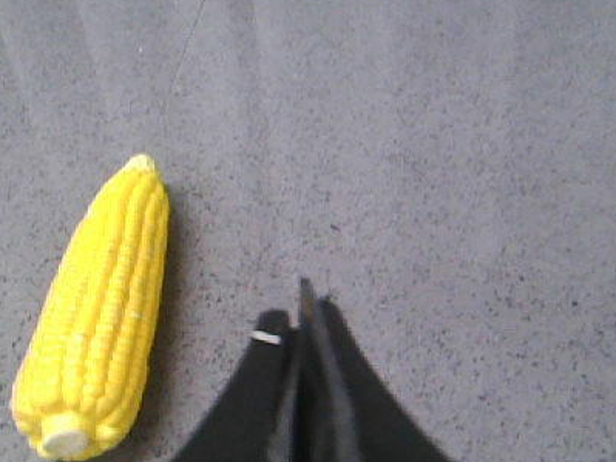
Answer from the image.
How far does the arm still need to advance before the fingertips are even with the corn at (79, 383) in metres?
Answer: 0.143 metres from the fingertips.
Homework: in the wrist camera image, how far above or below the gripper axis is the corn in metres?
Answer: Nudge it 0.111 metres down.
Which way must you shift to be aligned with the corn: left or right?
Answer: Confirmed: left.
